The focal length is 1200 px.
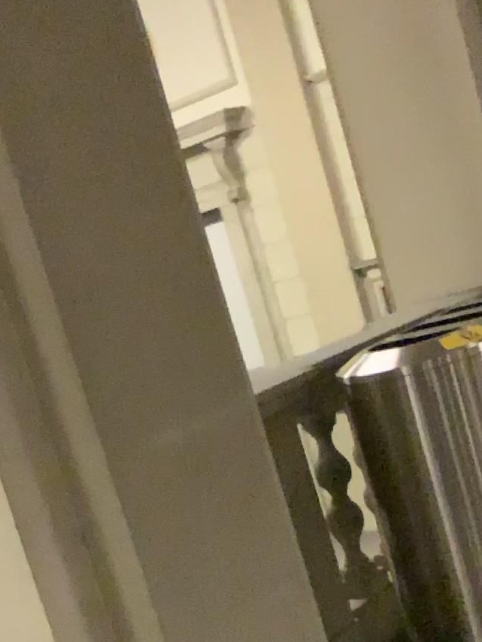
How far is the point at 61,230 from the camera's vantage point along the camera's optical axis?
268 centimetres

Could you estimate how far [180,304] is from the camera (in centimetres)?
291

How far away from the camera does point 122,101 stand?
9.53 feet

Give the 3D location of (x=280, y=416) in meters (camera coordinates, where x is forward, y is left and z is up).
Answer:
(3.76, -0.13, -0.30)

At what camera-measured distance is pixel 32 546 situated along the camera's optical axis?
2577 mm

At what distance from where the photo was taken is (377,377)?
10.9ft

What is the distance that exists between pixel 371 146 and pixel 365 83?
237 millimetres

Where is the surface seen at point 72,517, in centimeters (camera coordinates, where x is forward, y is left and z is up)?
(269, 38, -45)

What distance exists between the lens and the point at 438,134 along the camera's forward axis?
15.4 ft

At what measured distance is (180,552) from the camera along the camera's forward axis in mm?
2763

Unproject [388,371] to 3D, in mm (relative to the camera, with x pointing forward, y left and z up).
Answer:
(3319, -405, -140)

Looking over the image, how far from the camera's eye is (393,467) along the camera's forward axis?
3.38m

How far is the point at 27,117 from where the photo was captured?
265 cm
